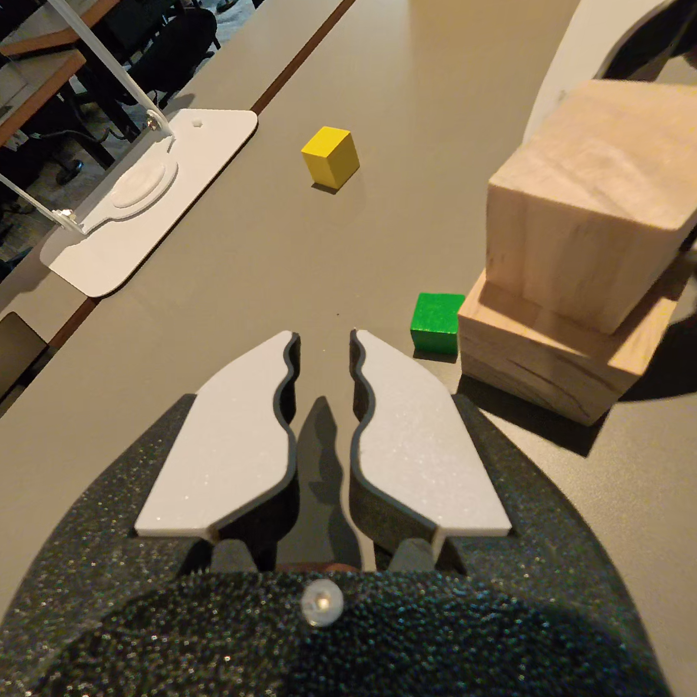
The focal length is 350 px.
Please identify which of the spot at pixel (413, 71) and the bigger grainy cube at (540, 355) is nearest the camera.
Answer: It's the bigger grainy cube at (540, 355).
Please identify which of the spot at pixel (60, 447) and the spot at pixel (395, 371) is nearest the camera.
Answer: It's the spot at pixel (395, 371).
Please identify which of the spot at pixel (665, 171) and the spot at pixel (490, 356) is nearest the camera.
Answer: It's the spot at pixel (665, 171).
Estimate depth: the spot at pixel (120, 13).
Answer: Its depth is about 121.6 cm.
Find the depth of the spot at pixel (101, 65).
Answer: The camera is 135.3 cm from the spot at pixel (101, 65).
